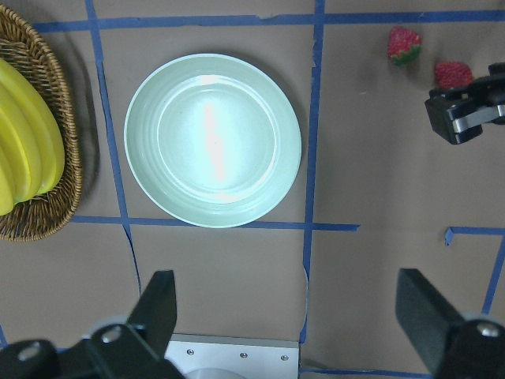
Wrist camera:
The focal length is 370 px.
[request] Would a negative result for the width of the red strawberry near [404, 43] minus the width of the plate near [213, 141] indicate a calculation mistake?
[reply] no
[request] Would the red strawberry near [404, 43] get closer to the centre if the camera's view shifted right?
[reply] yes
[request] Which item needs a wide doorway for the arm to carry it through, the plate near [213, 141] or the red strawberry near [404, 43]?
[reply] the plate
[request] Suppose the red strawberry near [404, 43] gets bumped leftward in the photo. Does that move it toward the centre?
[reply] yes
